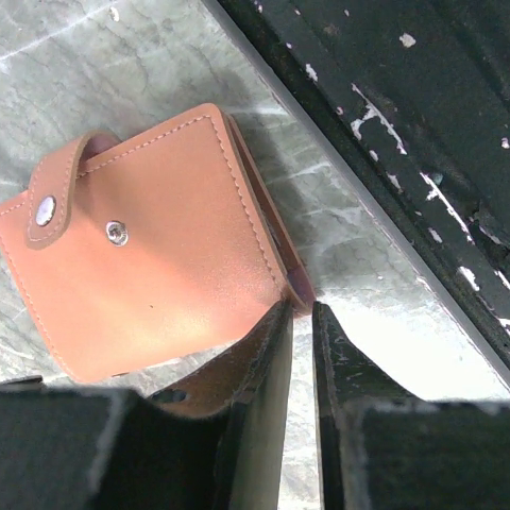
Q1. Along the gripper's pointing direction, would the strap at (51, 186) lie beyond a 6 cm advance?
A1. nope

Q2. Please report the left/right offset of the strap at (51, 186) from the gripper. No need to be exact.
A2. I need to move sideways to line up with the strap at (51, 186), and the move is 8 cm left.

